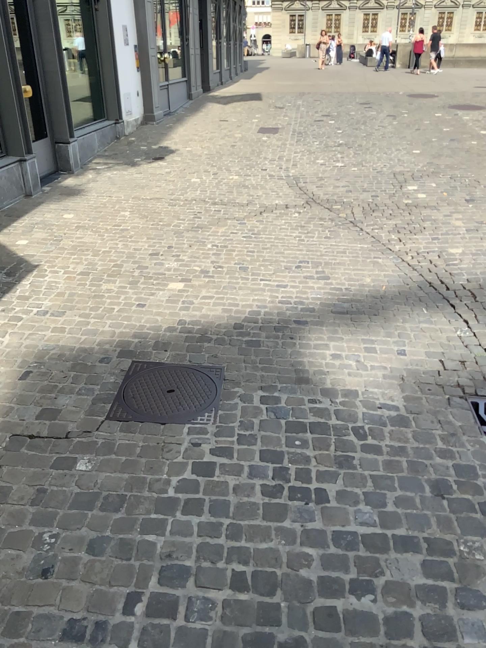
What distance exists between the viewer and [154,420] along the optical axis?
2471mm

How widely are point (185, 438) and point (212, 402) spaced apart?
11.6 inches

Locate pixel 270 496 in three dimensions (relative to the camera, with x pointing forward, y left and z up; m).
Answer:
(2.06, -0.11, -0.69)

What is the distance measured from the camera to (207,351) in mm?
3035

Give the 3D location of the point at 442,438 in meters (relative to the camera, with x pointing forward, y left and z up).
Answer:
(2.40, -0.90, -0.54)

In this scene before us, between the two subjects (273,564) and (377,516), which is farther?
(377,516)

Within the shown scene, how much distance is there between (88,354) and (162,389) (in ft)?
1.79

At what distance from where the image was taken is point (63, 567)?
1.75m

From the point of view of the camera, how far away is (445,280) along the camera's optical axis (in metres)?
4.07

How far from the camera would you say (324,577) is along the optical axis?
1740mm

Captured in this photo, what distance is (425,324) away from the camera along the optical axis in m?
3.42

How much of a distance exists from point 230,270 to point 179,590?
272 cm

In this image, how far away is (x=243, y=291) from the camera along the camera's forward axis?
3.80m

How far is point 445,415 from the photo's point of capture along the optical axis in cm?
256

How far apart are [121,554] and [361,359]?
171 centimetres

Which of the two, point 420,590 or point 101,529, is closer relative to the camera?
point 420,590

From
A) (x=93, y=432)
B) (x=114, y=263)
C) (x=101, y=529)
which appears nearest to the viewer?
(x=101, y=529)

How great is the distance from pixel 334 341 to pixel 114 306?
1.44 m

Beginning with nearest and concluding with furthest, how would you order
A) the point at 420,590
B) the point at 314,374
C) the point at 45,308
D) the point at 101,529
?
1. the point at 420,590
2. the point at 101,529
3. the point at 314,374
4. the point at 45,308

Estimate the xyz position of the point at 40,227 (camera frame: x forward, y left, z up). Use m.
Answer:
(4.93, 1.86, 0.82)

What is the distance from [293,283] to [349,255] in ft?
2.60

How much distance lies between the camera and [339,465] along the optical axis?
7.29ft
